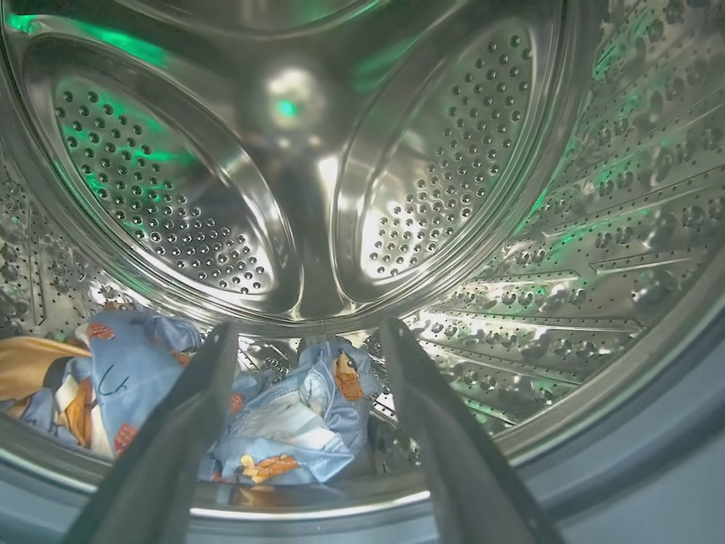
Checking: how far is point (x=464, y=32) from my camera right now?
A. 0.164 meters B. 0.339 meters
B.
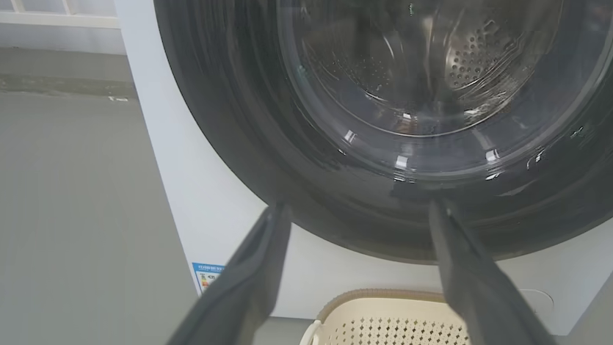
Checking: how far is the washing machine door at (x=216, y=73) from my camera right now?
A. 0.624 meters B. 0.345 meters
B.
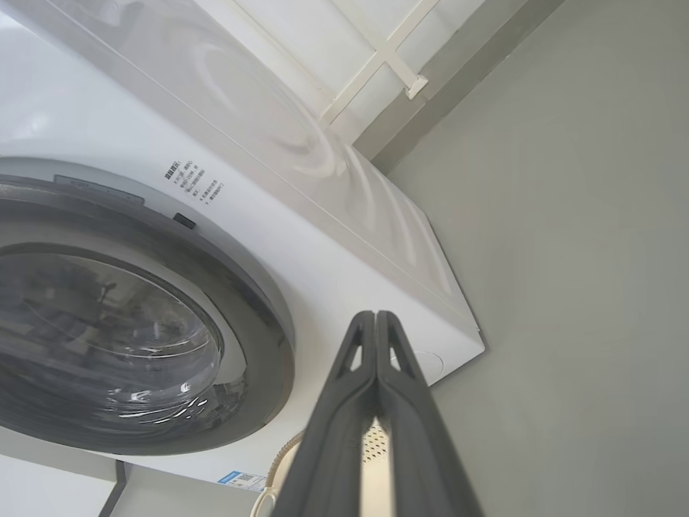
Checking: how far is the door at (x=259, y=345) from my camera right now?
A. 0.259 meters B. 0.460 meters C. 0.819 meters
B.
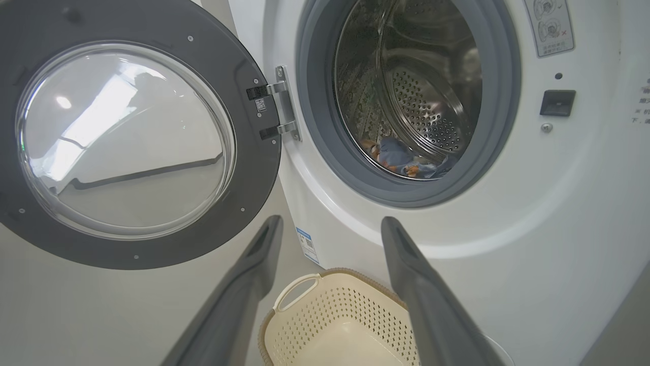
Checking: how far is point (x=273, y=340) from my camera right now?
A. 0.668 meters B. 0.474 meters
B.
